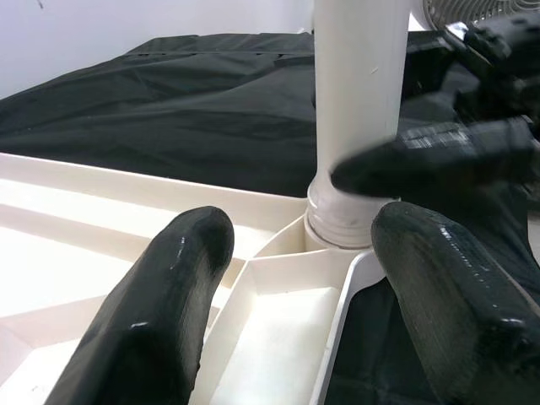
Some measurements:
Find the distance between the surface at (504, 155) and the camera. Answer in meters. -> 0.133 m
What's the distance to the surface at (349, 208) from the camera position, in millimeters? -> 165 mm
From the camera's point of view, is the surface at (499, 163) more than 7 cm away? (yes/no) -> Yes
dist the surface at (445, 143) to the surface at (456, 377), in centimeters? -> 9.7 cm
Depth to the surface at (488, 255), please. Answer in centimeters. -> 6.7 cm
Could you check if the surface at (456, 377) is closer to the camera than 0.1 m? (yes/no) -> Yes
